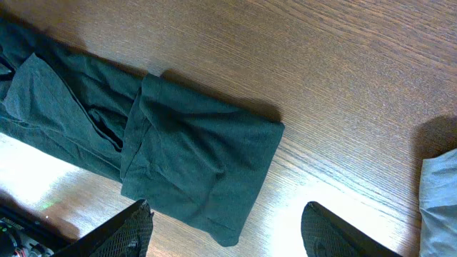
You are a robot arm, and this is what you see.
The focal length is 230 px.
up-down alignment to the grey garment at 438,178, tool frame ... down: 8.2 cm
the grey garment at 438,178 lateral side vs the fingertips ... right
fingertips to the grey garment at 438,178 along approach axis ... 13.2 cm
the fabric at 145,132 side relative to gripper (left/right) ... left
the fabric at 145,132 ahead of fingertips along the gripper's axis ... 21.7 cm
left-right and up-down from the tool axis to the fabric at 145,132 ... left: 11.4 cm, down: 6.8 cm
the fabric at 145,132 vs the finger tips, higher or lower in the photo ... higher
